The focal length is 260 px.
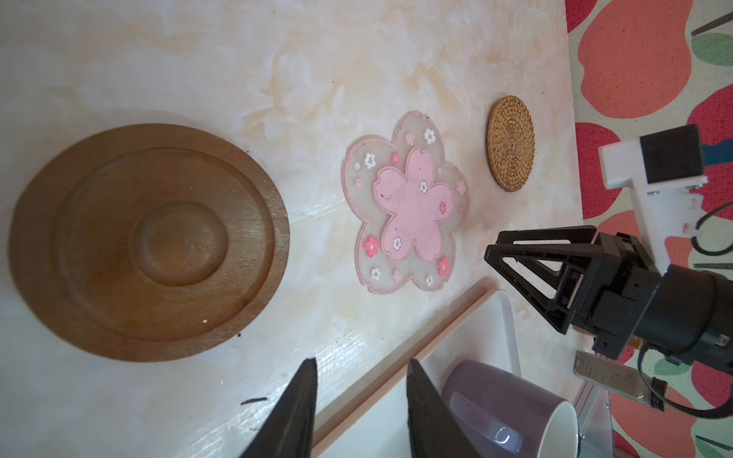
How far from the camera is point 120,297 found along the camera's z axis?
0.385ft

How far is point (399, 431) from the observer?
22.5 cm

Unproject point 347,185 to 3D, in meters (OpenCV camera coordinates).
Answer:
(-0.011, -0.027, 0.190)

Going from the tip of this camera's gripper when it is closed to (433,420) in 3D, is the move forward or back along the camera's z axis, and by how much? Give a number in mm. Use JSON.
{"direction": "back", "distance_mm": 30}

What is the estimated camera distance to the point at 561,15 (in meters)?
0.41

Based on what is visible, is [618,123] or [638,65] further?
[618,123]

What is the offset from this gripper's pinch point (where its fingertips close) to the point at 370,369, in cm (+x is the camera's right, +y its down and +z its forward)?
(0.7, 6.0, 11.4)

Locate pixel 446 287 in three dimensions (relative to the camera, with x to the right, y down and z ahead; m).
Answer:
(0.086, 0.060, 0.261)

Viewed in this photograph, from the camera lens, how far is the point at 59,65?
4.38 inches

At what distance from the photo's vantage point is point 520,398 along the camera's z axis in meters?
0.21

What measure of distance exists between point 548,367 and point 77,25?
59.6 centimetres

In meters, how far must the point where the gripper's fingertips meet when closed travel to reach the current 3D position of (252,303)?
0.08

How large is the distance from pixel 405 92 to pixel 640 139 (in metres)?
0.16

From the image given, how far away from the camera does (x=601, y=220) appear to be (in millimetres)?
520

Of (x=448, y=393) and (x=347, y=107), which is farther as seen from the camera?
(x=448, y=393)

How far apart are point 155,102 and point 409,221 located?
186 mm

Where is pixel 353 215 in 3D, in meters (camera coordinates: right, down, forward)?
(-0.006, -0.006, 0.197)

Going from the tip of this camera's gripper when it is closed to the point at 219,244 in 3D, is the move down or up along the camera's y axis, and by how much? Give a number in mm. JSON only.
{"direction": "up", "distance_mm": 40}

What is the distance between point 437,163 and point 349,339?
16.9 cm

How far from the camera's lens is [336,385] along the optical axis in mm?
191

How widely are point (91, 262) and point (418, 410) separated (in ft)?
0.47

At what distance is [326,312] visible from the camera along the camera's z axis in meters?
0.18

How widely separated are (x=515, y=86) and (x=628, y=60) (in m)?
0.28

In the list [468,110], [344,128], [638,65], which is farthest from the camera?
[638,65]

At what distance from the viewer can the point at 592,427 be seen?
53.1 cm

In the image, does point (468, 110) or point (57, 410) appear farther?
point (468, 110)

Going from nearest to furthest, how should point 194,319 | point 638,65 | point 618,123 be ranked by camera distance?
point 194,319
point 638,65
point 618,123
